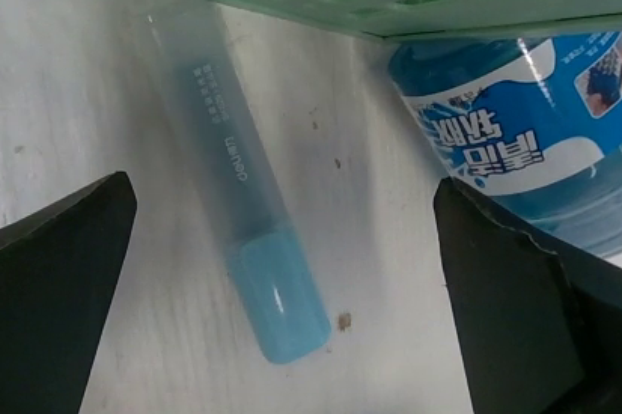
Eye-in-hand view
Input: If the robot picked up the blue bottle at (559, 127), would it need to carry it left or right to reach the pale blue tube?
Output: left
Input: Does the pale blue tube measure more than 54mm in width?
Output: no
